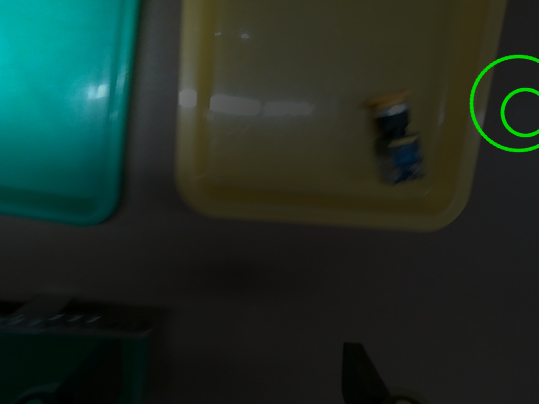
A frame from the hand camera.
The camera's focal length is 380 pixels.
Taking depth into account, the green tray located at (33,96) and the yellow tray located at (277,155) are 220 millimeters apart.
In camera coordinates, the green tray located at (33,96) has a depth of 323 millimeters.
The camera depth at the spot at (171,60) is 330 millimeters.
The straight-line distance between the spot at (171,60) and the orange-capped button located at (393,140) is 205 millimeters.
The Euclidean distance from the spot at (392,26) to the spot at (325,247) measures 211 millimeters.
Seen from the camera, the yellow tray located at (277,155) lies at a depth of 351 millimeters.
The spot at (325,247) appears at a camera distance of 371 millimeters.
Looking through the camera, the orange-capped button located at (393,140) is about 328 millimeters away.
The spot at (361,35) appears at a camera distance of 341 millimeters.
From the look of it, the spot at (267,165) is 351 millimeters from the camera.
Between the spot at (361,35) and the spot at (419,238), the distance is 201 millimeters.
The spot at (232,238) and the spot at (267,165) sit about 77 millimeters from each other.
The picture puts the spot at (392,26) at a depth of 342 millimeters.
